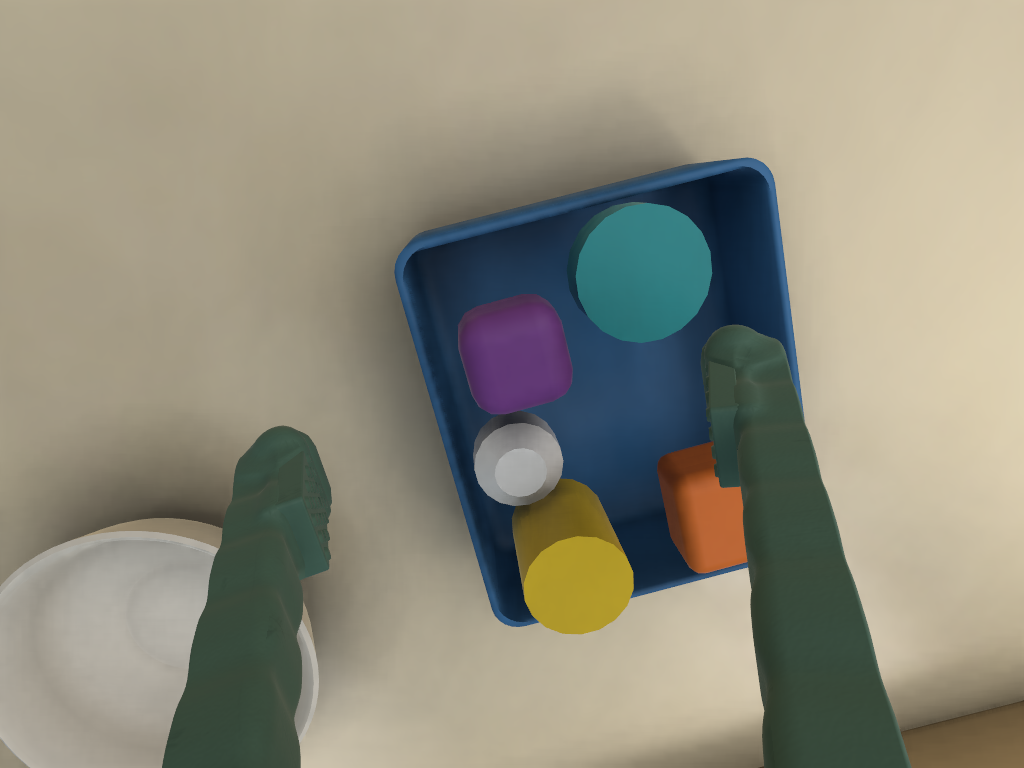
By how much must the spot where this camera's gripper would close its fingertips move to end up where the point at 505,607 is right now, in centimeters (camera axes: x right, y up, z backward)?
(-0.2, -7.2, -7.4)

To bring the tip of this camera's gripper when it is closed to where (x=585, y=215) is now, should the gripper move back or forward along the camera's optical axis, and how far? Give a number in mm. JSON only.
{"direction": "forward", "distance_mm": 83}

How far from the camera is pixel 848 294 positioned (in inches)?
10.90

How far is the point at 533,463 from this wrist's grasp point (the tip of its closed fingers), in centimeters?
3.7

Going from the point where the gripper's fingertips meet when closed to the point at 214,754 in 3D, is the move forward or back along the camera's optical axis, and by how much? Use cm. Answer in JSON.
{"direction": "back", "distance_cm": 9.4}

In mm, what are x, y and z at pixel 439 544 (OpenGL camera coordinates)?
(-31, -69, -292)

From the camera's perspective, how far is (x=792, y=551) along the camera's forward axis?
0.295 ft

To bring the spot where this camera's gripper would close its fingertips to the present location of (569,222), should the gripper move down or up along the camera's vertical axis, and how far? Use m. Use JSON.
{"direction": "up", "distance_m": 0.070}

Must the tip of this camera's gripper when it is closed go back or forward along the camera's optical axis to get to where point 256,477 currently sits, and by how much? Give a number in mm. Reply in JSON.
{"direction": "back", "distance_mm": 19}

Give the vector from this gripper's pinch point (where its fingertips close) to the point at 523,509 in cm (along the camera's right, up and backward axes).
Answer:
(0.4, -3.2, -4.8)

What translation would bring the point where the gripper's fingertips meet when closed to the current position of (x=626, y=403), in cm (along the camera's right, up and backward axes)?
(4.7, 0.1, -10.5)

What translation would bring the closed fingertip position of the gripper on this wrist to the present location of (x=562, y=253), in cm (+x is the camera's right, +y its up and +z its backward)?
(2.0, 5.9, -8.6)

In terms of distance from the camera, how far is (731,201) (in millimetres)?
237

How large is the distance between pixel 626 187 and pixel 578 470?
0.409 ft

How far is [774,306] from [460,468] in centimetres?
11.7

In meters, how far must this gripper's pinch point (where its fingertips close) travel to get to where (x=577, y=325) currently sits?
0.103

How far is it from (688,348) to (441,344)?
0.325ft

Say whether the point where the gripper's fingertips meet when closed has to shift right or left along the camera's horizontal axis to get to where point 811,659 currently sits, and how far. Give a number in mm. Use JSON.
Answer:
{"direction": "right", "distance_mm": 33}

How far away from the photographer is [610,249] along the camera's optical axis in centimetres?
19.3

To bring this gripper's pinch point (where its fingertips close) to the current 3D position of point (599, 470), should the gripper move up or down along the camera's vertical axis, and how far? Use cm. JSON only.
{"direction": "down", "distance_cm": 2.7}
